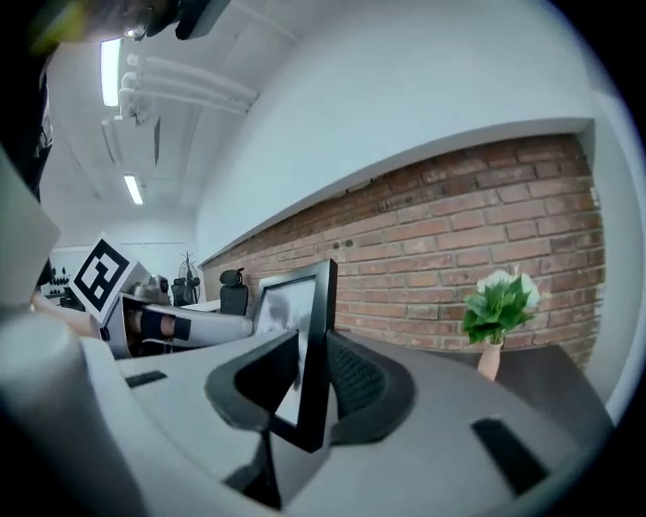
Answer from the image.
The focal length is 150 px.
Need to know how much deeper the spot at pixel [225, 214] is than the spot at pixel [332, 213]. approx. 2.5 ft
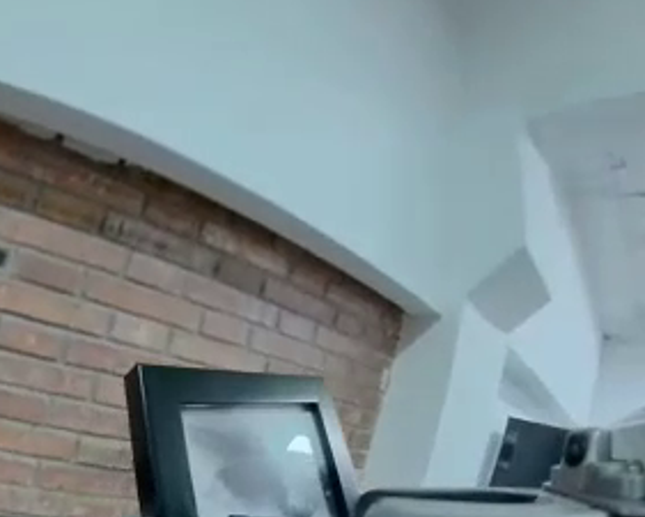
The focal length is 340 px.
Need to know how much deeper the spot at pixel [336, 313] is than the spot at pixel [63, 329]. approx. 1.6 ft
